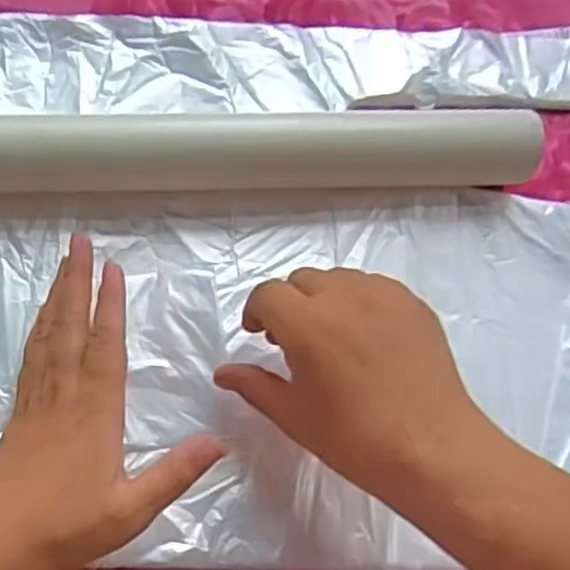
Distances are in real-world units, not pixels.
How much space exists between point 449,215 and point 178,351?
0.557 feet

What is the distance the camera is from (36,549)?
0.863 ft

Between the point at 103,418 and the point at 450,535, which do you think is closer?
the point at 450,535

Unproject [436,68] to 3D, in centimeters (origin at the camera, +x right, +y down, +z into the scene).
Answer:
(8.0, -12.1, 43.9)

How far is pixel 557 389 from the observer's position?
404 mm

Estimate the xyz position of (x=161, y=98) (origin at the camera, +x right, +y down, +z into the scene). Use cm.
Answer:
(-7.2, -10.4, 40.2)

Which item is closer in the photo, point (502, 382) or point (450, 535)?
point (450, 535)

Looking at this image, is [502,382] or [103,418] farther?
[502,382]

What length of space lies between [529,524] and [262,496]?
5.18 inches

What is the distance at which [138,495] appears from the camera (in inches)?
11.00

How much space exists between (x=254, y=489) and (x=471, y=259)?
0.174 m

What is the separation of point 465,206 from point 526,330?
7.5cm

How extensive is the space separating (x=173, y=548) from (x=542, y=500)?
16.5 cm

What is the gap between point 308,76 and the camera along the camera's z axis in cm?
42.6

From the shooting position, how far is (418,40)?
17.52 inches

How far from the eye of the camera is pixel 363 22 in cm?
45.2

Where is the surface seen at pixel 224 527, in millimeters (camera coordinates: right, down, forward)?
(-31, 122, 340)

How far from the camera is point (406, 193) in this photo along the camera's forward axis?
418 millimetres

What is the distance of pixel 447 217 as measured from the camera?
41.8 cm

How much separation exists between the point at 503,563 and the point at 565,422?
0.501 ft

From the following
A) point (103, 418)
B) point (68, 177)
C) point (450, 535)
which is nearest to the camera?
point (450, 535)

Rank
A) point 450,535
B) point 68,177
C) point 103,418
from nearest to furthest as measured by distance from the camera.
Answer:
point 450,535 < point 103,418 < point 68,177

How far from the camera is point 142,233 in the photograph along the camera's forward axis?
1.241 ft
